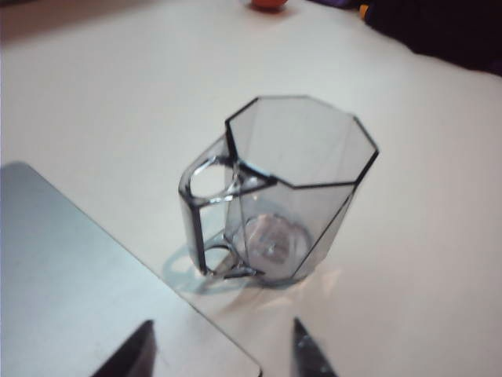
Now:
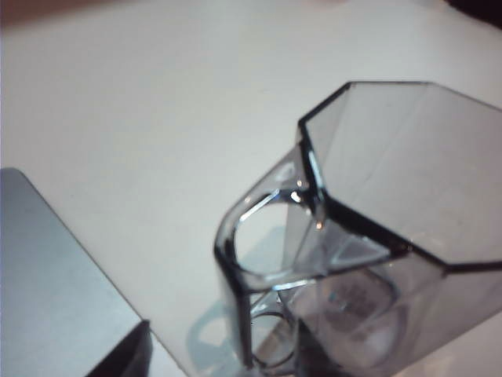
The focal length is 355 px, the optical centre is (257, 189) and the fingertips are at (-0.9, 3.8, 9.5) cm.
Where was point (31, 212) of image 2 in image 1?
[42, 194]
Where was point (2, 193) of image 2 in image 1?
[14, 181]
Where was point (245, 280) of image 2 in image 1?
[196, 202]
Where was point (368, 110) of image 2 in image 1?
[271, 113]
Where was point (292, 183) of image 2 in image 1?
[222, 153]
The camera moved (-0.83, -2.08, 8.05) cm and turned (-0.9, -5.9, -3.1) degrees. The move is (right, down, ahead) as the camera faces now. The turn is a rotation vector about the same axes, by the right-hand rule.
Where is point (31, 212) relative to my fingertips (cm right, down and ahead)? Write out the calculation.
Same point in image 1: (42, 194)
Lens distortion: small
With the camera's turn undone = (42, 194) rotated by (0.9, 5.9, 3.1) degrees = (89, 178)
Parallax in x = 89 - 31 = 58 px
Pixels from centre = 89 - 257 = -168 px
Depth = (focal length * move right - pixels from centre * move ahead) / parallax = (355 * (-0.83) - (-168) * 8.05) / 58 = (-294.65 - (-1352.4)) / 58 = 1057.75 / 58 = 18.2 cm
Right of the camera: about -11.4 cm
Down from the camera: about 1.2 cm
Offset = (right, down, depth) - fingertips = (-11.4, 1.2, 18.2) - (-0.9, 3.8, 9.5) = (-10.5, -2.6, 8.7) cm
Between the fingers? no
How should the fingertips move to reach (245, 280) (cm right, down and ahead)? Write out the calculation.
Same point in image 1: (196, 202)
Lens distortion: small
With the camera's turn undone = (196, 202) rotated by (0.9, 5.9, 3.1) degrees = (233, 194)
Parallax in y = 194 - 280 = -86 px
Pixels from centre = 194 - 189 = 5 px
Depth = (focal length * move down - pixels from centre * move ahead) / parallax = (355 * (-2.08) - 5 * 8.05) / (-86) = (-738.4 - 40.25) / (-86) = -778.65 / (-86) = 9.1 cm
Right of the camera = (x - centre x) * depth / focal length = (245 - 257) * 9.1 / 355 = -0.3 cm
Down from the camera = (y - centre y) * depth / focal length = (280 - 189) * 9.1 / 355 = 2.3 cm
Offset = (right, down, depth) - fingertips = (-0.3, 2.3, 9.1) - (-0.9, 3.8, 9.5) = (0.6, -1.5, -0.4) cm
Between the fingers? maybe
